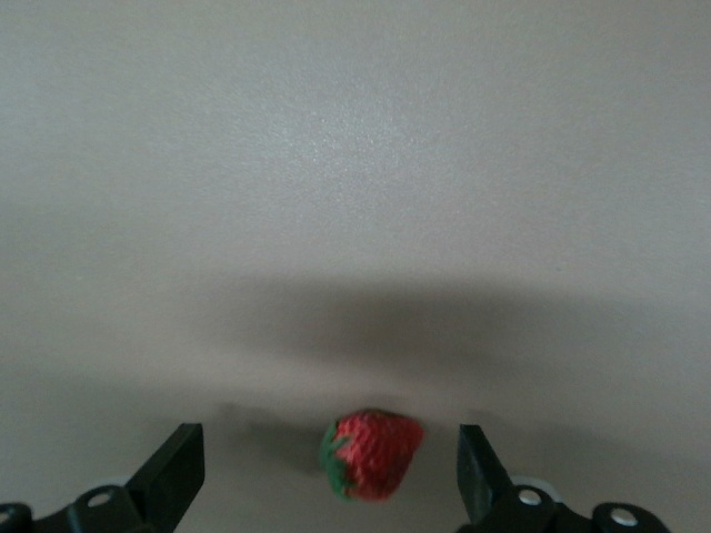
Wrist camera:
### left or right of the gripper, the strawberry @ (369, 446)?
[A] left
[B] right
B

